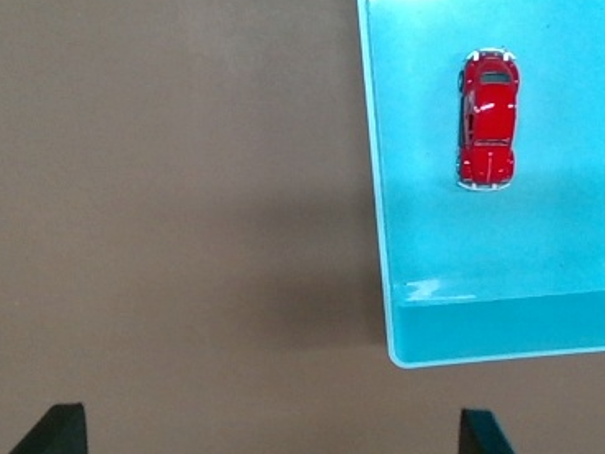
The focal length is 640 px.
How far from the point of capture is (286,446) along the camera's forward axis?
0.61 metres

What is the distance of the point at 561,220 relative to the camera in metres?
0.55

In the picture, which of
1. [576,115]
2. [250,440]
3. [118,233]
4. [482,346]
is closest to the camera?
[482,346]

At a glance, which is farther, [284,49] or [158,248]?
[158,248]

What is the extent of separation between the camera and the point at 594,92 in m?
0.52

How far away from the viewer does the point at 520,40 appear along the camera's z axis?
1.689 ft

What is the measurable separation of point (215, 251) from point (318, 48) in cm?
20.1

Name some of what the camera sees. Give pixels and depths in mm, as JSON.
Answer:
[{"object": "red beetle toy", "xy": [487, 118], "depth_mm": 494}, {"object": "blue box", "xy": [540, 333], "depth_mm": 499}]

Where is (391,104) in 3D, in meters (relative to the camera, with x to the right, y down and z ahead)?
(0.076, -0.105, 0.535)

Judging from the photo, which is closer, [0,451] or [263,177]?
[263,177]

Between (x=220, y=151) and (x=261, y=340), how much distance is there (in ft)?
0.58

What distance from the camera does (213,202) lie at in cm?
56.4

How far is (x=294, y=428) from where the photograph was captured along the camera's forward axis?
60.8 centimetres

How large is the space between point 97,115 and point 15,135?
0.253 ft

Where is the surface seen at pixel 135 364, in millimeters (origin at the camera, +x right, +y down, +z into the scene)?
(-156, 128, 605)

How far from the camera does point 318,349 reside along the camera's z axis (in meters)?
0.59

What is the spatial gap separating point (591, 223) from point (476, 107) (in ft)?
0.51

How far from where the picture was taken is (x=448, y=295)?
1.868 ft
